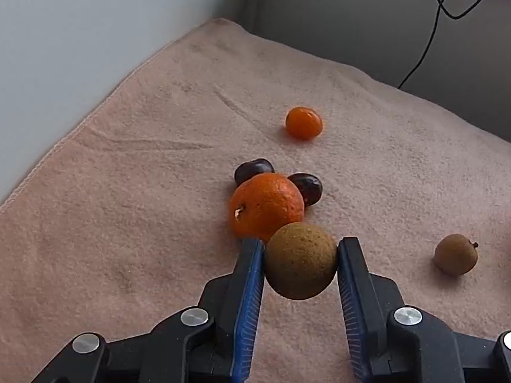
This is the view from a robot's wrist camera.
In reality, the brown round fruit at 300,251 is 0.02 metres wide.
